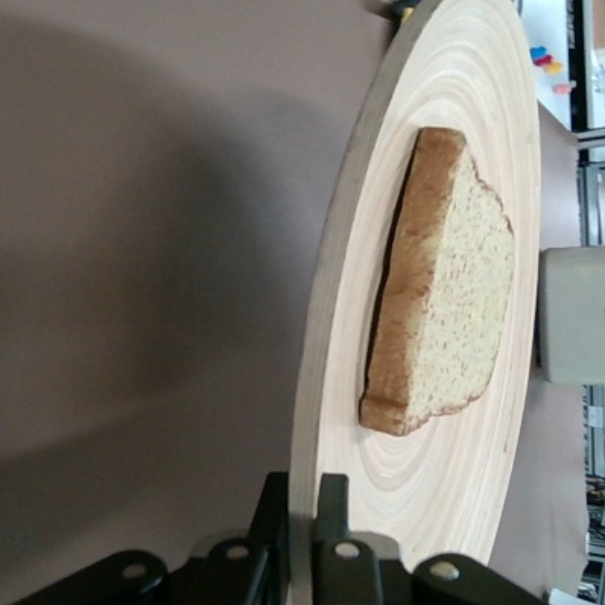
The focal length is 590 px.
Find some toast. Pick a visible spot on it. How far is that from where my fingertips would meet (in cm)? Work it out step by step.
Where the fingertips would meet: at (305, 530), depth ~ 16.4 cm
Toast: at (459, 303), depth ~ 25.3 cm
Forward = object depth - fingertip depth = 25.3 - 16.4 = 8.9 cm
Right of the fingertips ~ 6.1 cm
Down from the fingertips ~ -6.4 cm
Straight-line distance = sqrt(forward**2 + right**2 + down**2) = sqrt(8.9**2 + 6.1**2 + (-6.4)**2) = 12.5 cm
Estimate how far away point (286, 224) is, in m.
0.36
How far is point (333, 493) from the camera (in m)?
0.15
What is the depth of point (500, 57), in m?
0.26
